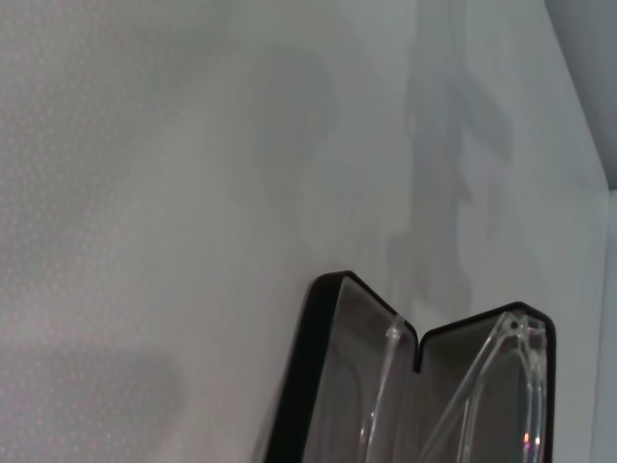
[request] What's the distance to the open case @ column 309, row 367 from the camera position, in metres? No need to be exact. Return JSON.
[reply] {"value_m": 0.23}
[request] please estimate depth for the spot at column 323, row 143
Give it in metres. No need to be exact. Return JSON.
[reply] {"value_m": 0.27}
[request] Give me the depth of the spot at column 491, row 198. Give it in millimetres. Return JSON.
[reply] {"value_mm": 430}
